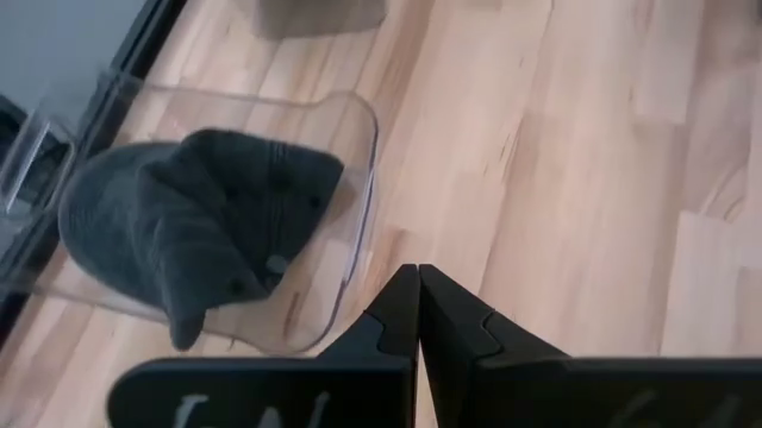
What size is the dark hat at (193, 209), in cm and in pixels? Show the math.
Physical size ≈ 14.4 cm
Edges: (123, 293), (255, 136)
Size in the image = sqrt((255 - 123)^2 + (293 - 136)^2) = 205 px
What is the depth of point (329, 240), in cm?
33.7
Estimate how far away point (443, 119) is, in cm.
36.1
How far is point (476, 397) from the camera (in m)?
0.058
